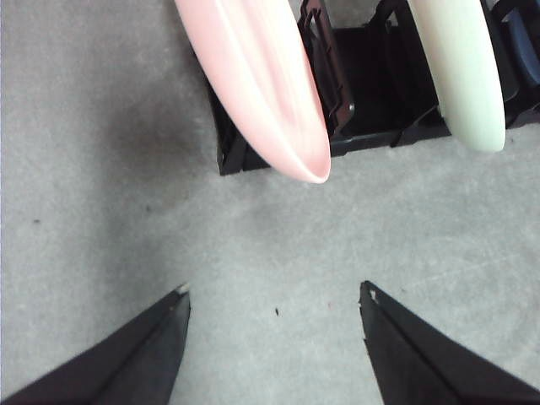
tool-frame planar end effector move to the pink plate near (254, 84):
Left: 0.010 m, up: 0.061 m
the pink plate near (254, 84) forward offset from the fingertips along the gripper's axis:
0.065 m
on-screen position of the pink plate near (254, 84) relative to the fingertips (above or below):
Above
